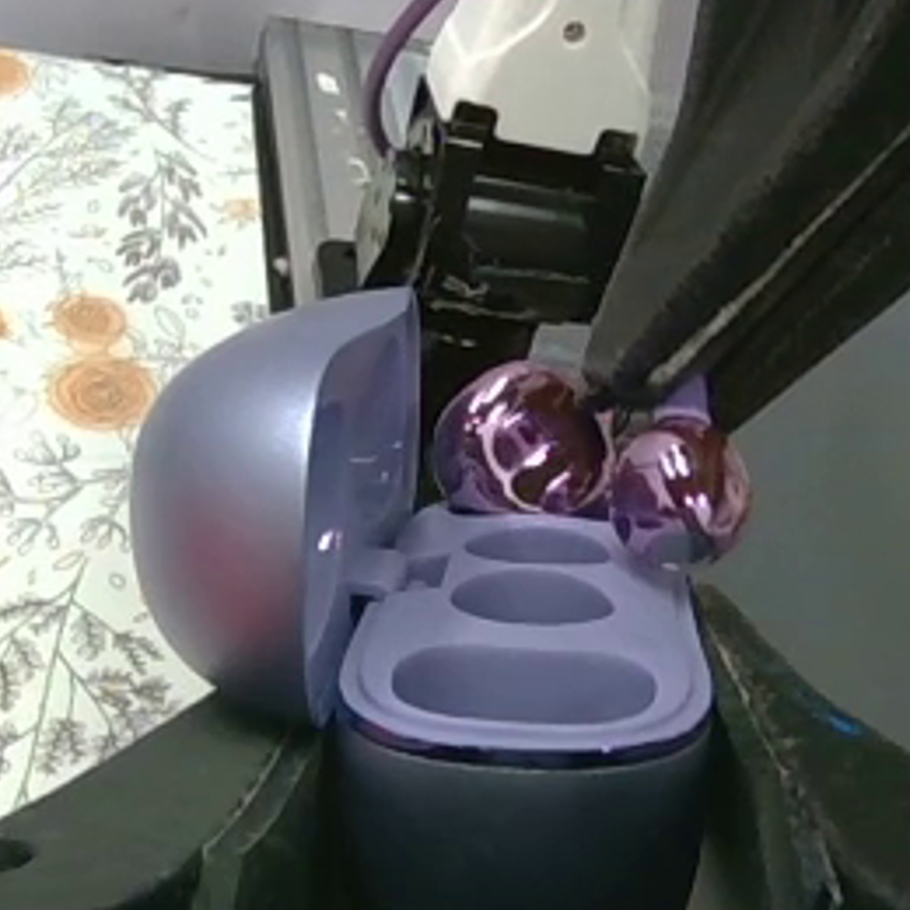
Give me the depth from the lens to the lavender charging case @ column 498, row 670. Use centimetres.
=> 10.1 cm
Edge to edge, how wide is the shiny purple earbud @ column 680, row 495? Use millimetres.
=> 13 mm
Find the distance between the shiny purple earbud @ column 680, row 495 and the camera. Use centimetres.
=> 11.9 cm
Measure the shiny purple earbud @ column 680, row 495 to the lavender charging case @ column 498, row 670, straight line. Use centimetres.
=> 2.7 cm
